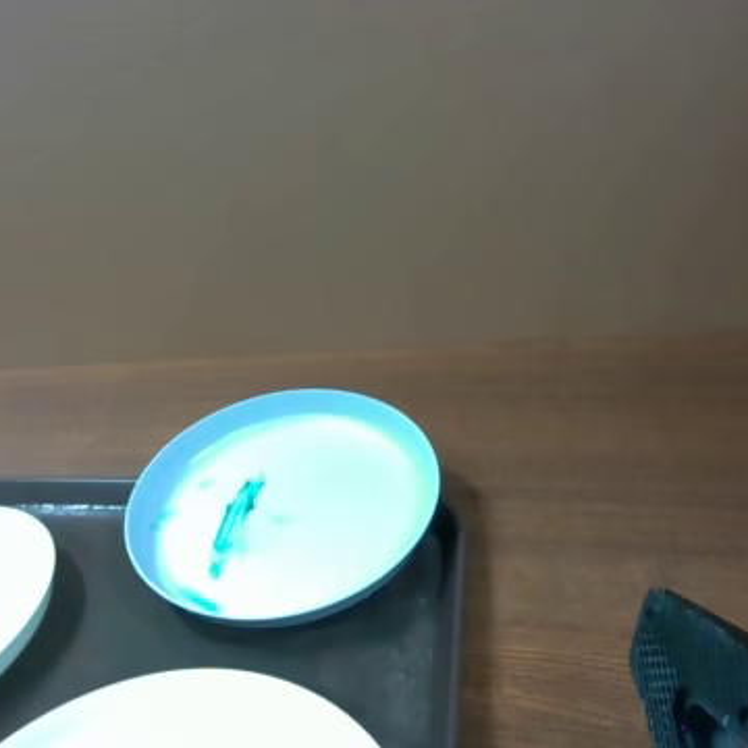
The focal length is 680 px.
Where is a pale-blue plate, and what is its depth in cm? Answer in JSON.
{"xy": [283, 501], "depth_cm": 40.9}
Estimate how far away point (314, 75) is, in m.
0.54
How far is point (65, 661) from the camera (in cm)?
33.6
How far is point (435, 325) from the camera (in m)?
0.61
